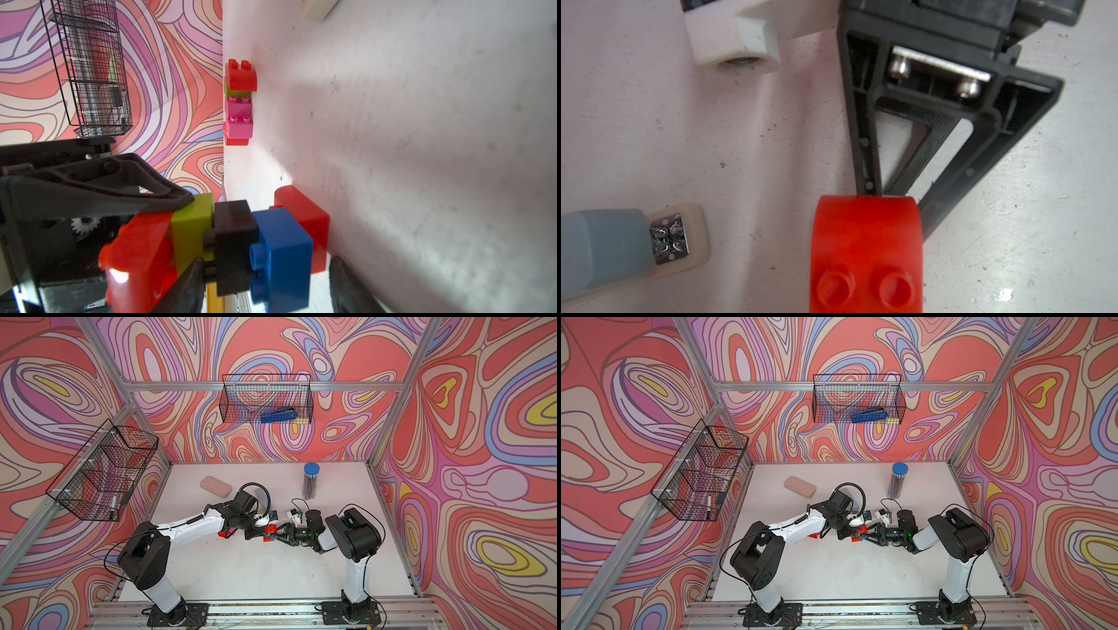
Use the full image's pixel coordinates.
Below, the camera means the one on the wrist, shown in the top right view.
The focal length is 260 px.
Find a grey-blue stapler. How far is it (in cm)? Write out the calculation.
Location: (568, 258)
Edge pixels: (580, 210), (602, 292)
Apparent size = √((602 − 580)² + (292 − 210)²) = 85 px
Actual size ≈ 3.6 cm
Depth = focal length × actual size ÷ apparent size = 260 × 3.6 ÷ 85 = 11.0 cm
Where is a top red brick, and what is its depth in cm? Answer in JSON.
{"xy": [866, 278], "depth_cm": 6.9}
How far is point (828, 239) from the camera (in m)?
0.073
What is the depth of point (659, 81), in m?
0.191
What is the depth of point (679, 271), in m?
0.167
